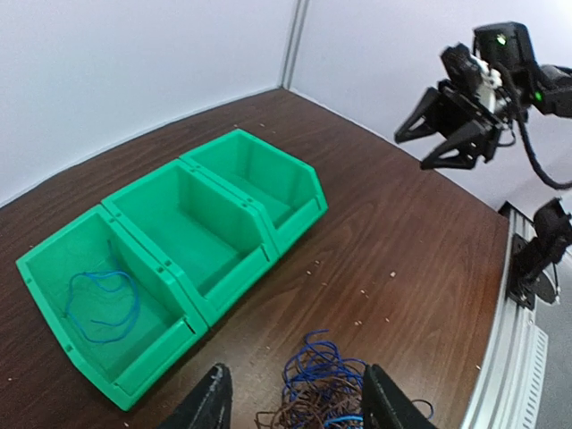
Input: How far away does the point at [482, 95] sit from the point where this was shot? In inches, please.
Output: 11 inches.
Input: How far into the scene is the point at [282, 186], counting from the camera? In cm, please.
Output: 45 centimeters.
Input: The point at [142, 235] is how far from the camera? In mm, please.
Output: 276 millimeters.
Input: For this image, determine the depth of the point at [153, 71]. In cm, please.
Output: 49 centimeters.
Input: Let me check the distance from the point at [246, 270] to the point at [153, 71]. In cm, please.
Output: 45 centimeters.
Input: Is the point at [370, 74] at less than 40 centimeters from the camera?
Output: No.
